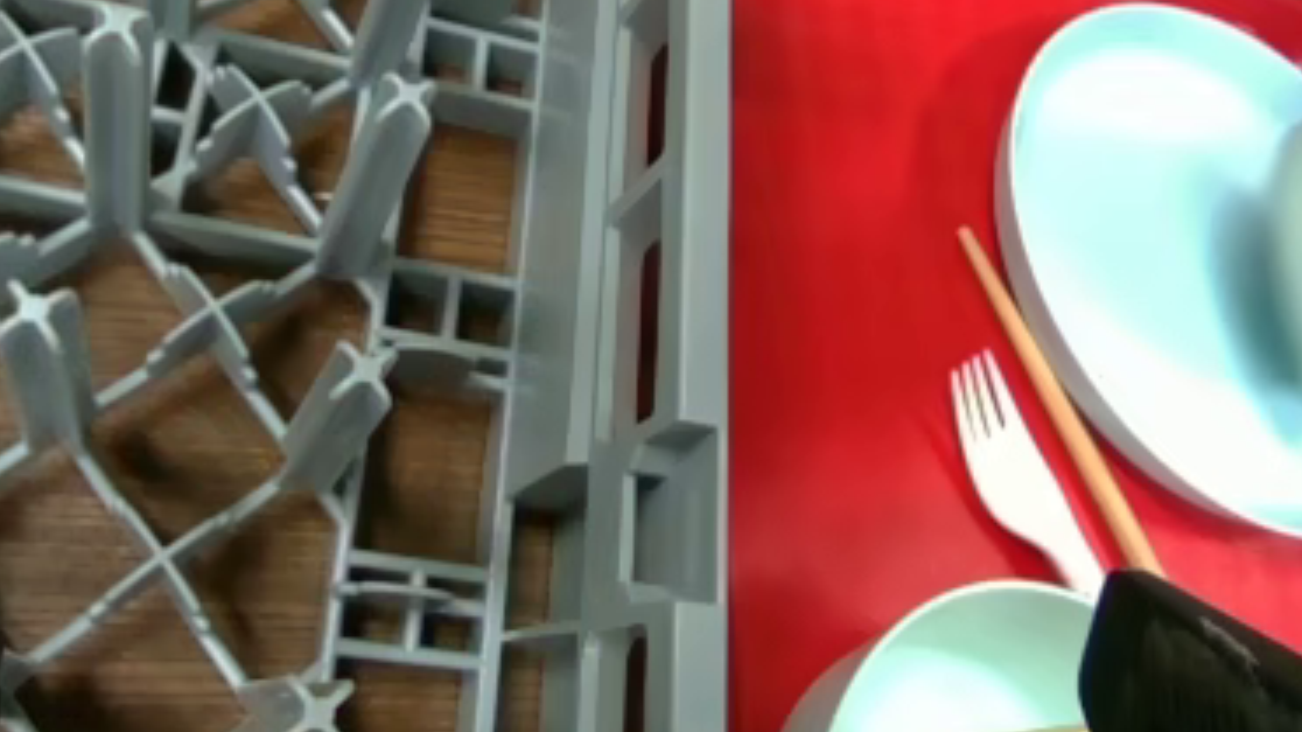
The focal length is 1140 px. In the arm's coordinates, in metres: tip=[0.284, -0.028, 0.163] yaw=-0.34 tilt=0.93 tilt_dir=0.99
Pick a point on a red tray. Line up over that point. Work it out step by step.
Red tray: at (855, 225)
Where the gripper would land: (307, 696)
Error right in the picture ≈ 0.156 m
Error up in the picture ≈ 0.136 m
Picture right, in the arm's axes = (cos(yaw), sin(yaw)) = (cos(-0.34), sin(-0.34)) = (0.943, -0.333)
Picture up, in the arm's axes = (-sin(yaw), cos(yaw)) = (0.333, 0.943)
Move = error right × picture right + error up × picture up = 0.156 × (0.943, -0.333) + 0.136 × (0.333, 0.943) = (0.192, 0.076) m
Target = tip + move = (0.284, -0.028) + (0.192, 0.076) = (0.476, 0.048) m
Distance to move = √(0.192² + 0.076²) = 0.206 m
Lined up before the move (within 0.02 m)? 0.206 ≥ 0.02, so no
